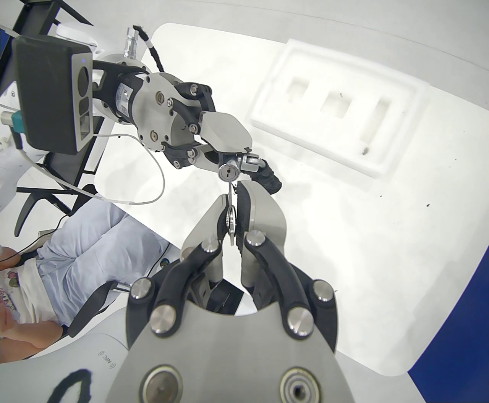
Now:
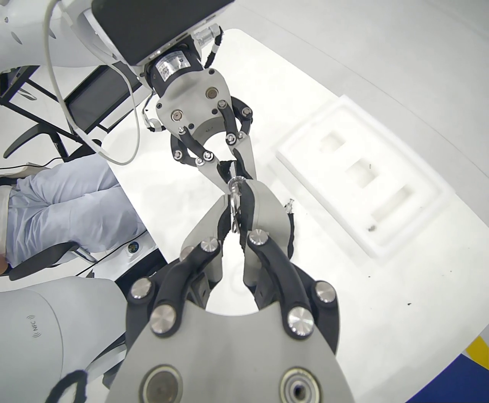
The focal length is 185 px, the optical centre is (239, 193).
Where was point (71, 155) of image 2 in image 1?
[73, 208]
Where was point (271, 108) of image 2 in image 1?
[229, 82]
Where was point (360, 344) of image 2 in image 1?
[396, 258]
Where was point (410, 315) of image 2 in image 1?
[432, 215]
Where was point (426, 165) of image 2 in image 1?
[393, 70]
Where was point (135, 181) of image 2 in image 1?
[139, 204]
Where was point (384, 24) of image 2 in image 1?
out of view
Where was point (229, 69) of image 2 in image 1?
[175, 64]
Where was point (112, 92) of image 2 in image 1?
hidden
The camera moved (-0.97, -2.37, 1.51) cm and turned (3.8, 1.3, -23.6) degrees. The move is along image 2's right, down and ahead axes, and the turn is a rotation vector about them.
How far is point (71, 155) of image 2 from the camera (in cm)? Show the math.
Same point in image 1: (73, 208)
Lens distortion: too large to triangulate
Depth by eye ≈ 77.6 cm
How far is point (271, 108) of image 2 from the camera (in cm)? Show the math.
Same point in image 1: (229, 82)
Lens distortion: small
With the camera's turn undone = (229, 82) rotated by (-3.8, -1.3, 23.6) degrees = (267, 102)
Shift in y = 102 - 108 = -6 px, too small to triangulate
Depth by eye ≈ 48.6 cm
